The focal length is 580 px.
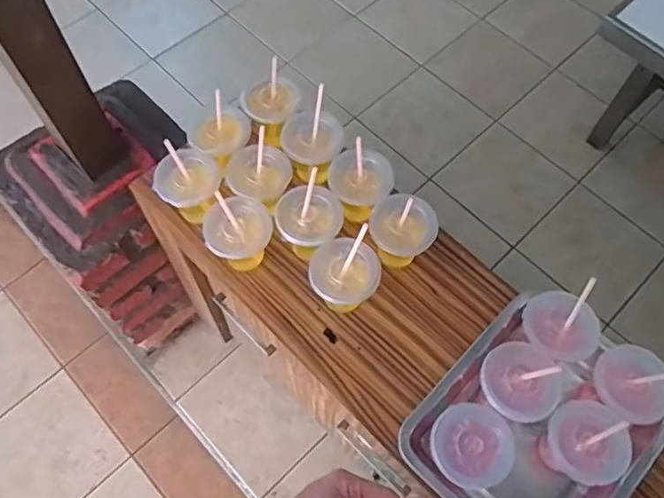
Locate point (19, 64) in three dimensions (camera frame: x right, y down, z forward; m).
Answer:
(-0.411, -0.244, 0.761)

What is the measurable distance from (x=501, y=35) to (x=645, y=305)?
3.060 ft

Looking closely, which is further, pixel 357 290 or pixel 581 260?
pixel 581 260

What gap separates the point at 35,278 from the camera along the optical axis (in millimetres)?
1565

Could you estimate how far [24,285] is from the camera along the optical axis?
1.557 meters

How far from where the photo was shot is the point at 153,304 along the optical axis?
121.5 cm

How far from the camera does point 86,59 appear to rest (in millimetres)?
1835

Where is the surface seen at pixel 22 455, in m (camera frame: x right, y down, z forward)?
(-0.731, 0.489, 1.364)

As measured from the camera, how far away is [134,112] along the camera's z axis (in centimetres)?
111.1

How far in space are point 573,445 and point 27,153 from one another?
100.0cm

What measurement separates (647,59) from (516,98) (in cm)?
41.4

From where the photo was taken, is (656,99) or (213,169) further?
(656,99)

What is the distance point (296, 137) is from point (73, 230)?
43.3 centimetres

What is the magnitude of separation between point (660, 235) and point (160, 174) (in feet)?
4.319

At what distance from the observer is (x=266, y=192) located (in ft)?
2.634

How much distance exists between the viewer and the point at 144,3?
196.2 centimetres

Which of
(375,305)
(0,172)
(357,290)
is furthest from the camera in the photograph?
(0,172)

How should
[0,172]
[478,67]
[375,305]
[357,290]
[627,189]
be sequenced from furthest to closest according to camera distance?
[478,67]
[627,189]
[0,172]
[375,305]
[357,290]

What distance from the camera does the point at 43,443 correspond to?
1.375m

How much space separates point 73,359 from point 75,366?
0.057 ft

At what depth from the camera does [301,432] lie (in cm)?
129.9

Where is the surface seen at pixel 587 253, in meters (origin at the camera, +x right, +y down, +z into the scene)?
(0.667, 0.011, 1.505)

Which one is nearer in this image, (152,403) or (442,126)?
(152,403)
